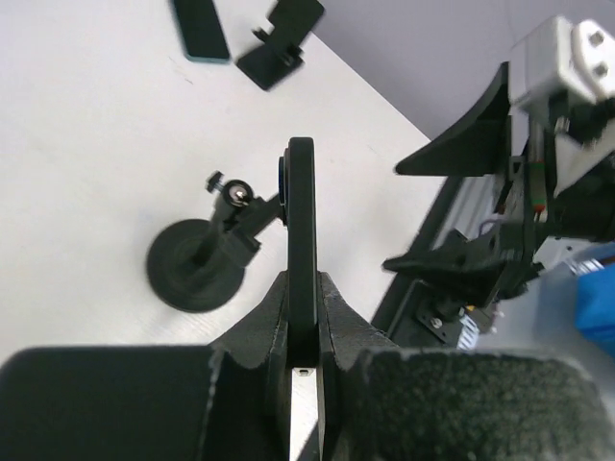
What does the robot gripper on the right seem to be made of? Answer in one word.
Plastic

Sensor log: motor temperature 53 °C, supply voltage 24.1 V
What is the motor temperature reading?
The motor temperature is 53 °C.

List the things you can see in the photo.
There are black gripper parts, a white table, a black stand with a round base, other dark objects at the top, and something blue at the right edge.

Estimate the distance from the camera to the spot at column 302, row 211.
10.6 cm.

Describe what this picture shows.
A wrist camera looks down at a white table where a black device on a round base stands near the gripper, with another black gripper reaching in from the right.

